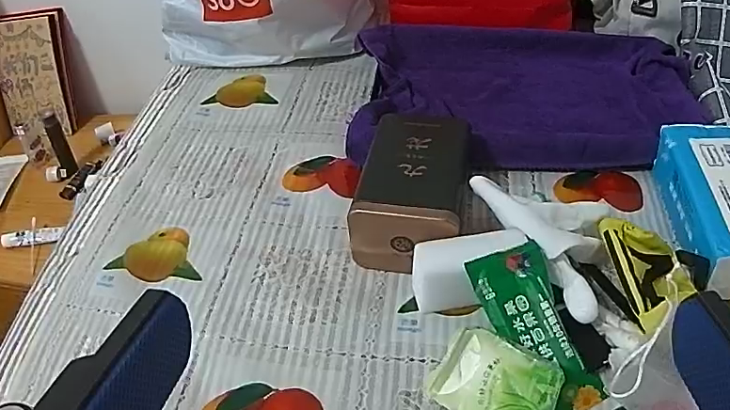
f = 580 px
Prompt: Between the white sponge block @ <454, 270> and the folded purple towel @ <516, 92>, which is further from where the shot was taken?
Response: The folded purple towel

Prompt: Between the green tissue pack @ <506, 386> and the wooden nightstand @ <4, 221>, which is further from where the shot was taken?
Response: The wooden nightstand

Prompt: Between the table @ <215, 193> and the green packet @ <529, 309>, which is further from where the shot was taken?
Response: The table

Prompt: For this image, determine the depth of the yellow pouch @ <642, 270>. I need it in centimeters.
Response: Roughly 40.2 centimeters

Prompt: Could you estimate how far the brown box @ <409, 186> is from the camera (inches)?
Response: Roughly 16.6 inches

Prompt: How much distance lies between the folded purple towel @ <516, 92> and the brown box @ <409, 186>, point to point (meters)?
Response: Roughly 0.250 meters

